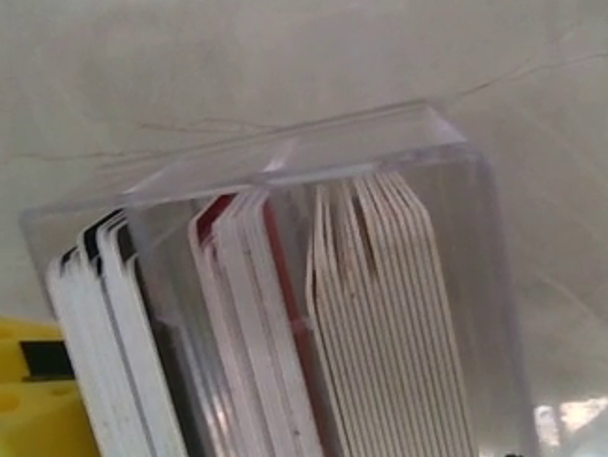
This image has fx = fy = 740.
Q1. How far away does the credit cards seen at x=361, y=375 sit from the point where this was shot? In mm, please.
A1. 109 mm, roughly.

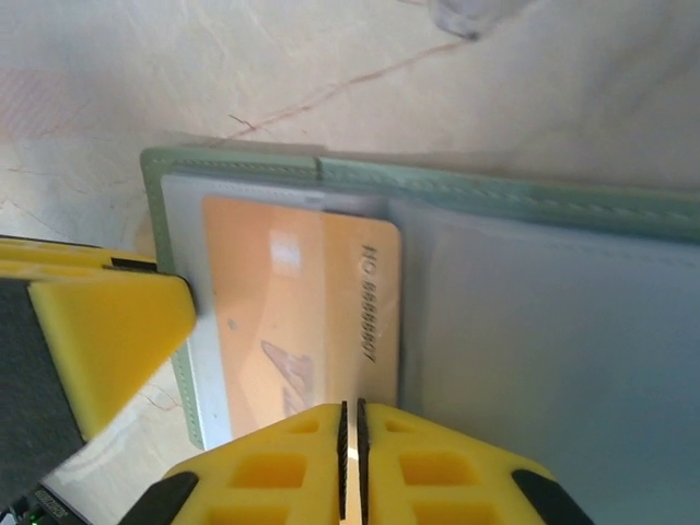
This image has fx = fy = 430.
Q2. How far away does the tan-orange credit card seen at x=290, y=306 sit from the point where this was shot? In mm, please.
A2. 102 mm, roughly.

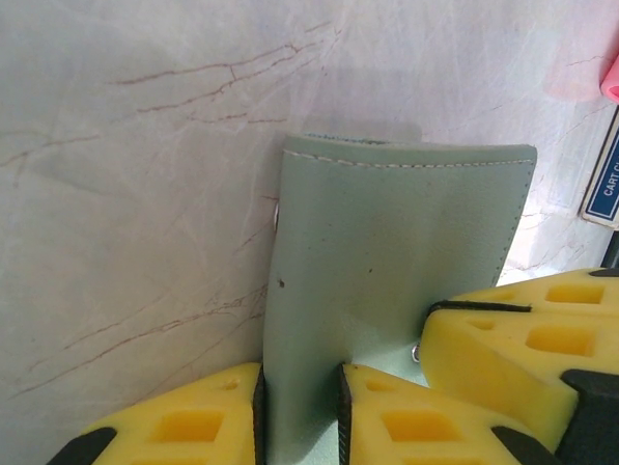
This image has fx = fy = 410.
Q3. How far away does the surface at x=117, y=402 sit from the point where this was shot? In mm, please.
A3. 72 mm, roughly.

